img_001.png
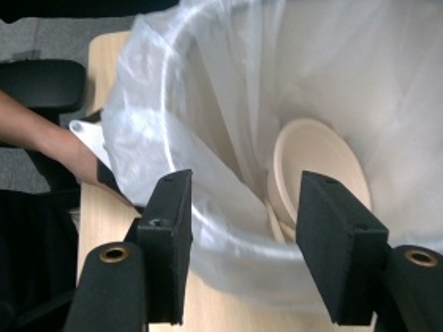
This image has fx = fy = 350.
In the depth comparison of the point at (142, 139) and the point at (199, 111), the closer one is the point at (142, 139).
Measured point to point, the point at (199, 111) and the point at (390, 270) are eighteen centimetres apart.
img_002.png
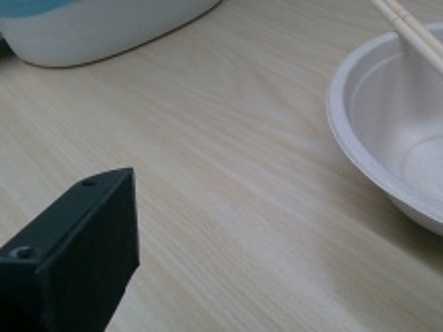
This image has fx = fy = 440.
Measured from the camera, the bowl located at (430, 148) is twenty-one centimetres away.
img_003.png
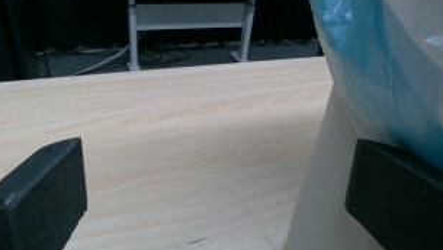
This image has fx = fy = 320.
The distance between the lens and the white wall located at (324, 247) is fourteen centimetres.
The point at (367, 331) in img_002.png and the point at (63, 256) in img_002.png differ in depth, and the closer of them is the point at (63, 256) in img_002.png.
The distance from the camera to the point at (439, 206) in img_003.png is seven centimetres.
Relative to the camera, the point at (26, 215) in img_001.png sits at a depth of forty-eight centimetres.
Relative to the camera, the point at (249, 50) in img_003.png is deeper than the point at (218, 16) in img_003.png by twenty-eight centimetres.
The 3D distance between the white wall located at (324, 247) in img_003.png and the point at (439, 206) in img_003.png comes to eight centimetres.
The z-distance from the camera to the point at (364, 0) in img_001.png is twenty-four centimetres.
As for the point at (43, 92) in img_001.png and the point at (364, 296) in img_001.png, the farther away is the point at (43, 92) in img_001.png.
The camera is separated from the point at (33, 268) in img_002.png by six centimetres.
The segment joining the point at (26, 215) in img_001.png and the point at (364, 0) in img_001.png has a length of forty-nine centimetres.
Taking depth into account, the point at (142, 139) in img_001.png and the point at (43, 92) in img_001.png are thirty-five centimetres apart.
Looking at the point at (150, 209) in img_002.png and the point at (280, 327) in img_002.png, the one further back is the point at (150, 209) in img_002.png.
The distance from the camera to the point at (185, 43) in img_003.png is two hundred eight centimetres.
